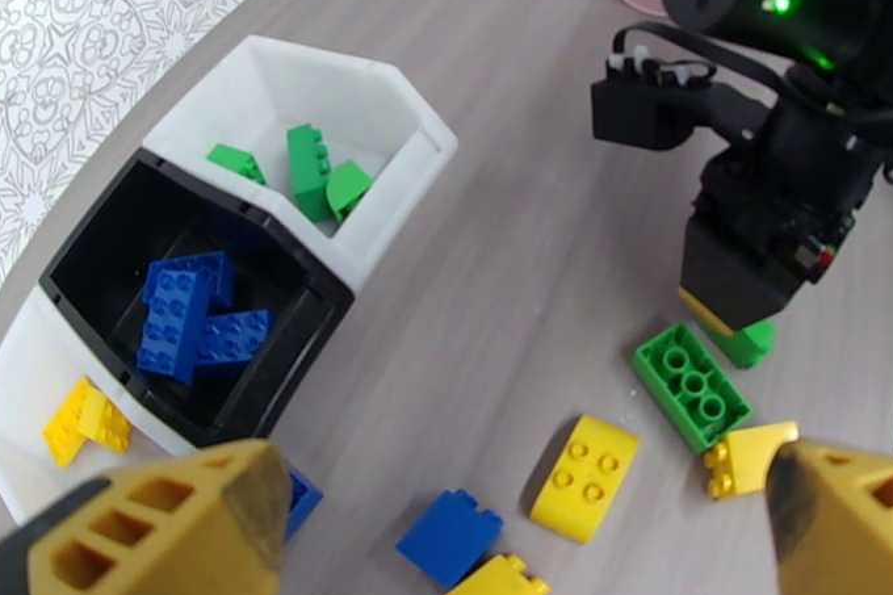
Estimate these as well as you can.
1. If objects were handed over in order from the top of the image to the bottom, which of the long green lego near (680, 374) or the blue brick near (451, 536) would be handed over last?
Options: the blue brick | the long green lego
the blue brick
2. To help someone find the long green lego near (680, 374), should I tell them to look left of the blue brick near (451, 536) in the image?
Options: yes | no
no
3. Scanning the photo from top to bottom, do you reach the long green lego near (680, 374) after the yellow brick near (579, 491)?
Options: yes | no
no
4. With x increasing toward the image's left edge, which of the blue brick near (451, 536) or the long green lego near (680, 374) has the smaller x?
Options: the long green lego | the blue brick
the long green lego
